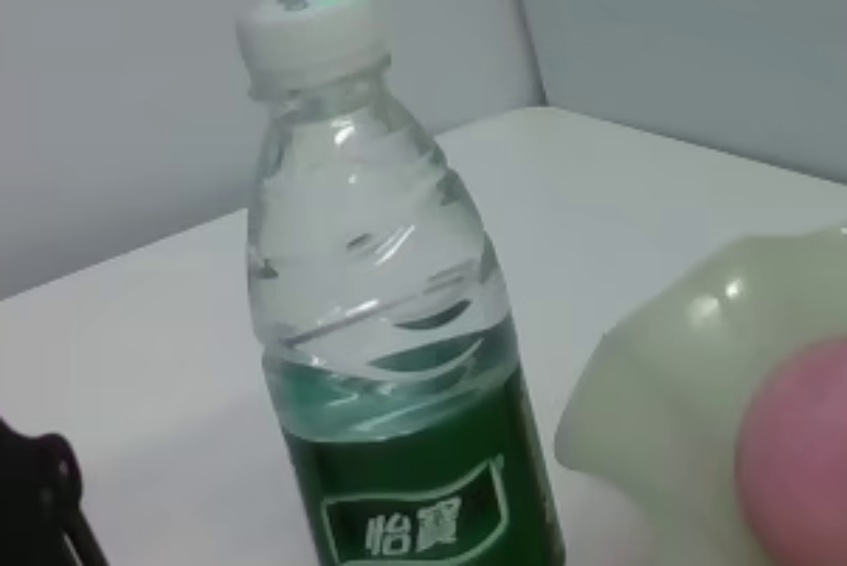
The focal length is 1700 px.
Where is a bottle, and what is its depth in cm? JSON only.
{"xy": [378, 288], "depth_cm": 38.5}
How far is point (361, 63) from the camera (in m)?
0.385
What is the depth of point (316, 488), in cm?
39.7
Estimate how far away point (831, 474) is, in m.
0.401
